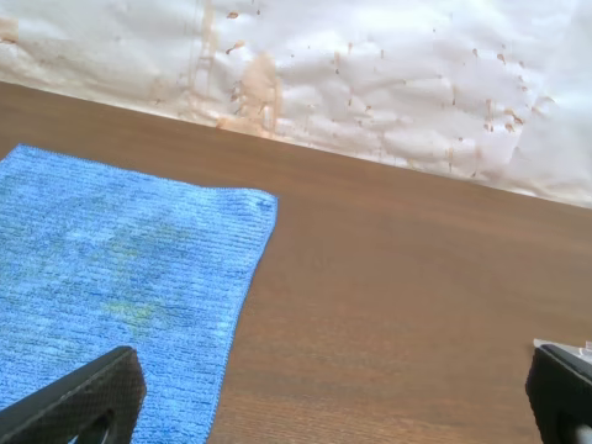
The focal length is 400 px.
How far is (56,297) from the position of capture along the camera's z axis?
303 mm

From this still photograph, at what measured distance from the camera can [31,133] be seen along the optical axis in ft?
1.643

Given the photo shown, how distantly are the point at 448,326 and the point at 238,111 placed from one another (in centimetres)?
42.3

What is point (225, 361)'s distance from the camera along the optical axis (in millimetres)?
279

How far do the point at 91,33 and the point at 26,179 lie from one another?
0.269 metres

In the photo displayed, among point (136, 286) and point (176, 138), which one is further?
point (176, 138)

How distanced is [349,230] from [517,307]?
0.609ft

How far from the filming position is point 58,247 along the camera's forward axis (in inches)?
13.61

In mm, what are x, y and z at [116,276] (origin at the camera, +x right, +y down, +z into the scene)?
(-142, 44, 328)

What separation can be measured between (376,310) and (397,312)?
0.062 ft

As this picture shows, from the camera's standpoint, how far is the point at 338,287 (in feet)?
1.181

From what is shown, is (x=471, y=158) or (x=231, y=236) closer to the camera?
(x=231, y=236)

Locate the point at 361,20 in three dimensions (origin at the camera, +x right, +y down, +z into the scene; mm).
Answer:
(87, -265, 519)

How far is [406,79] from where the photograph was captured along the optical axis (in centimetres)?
54.6

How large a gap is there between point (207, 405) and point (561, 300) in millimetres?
362

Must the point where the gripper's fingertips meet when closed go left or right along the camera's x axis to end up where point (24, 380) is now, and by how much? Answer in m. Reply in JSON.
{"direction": "left", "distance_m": 0.170}

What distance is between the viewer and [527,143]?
566 mm

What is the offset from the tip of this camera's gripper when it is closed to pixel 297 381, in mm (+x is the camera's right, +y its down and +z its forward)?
(-6, 74, 180)

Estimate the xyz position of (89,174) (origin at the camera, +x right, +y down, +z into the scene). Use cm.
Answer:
(-21.9, -5.0, 44.1)

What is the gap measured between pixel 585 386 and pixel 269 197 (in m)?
0.391

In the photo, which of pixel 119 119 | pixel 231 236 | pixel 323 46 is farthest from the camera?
pixel 119 119

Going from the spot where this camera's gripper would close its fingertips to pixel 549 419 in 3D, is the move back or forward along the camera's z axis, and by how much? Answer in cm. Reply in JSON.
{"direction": "back", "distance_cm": 1.8}

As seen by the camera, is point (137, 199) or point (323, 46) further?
point (323, 46)

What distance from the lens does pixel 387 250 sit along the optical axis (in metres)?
0.420

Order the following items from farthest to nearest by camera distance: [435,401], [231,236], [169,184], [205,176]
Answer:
[205,176]
[169,184]
[231,236]
[435,401]

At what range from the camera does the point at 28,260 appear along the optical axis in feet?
1.075

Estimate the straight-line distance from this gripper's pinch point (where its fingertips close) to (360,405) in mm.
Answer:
197
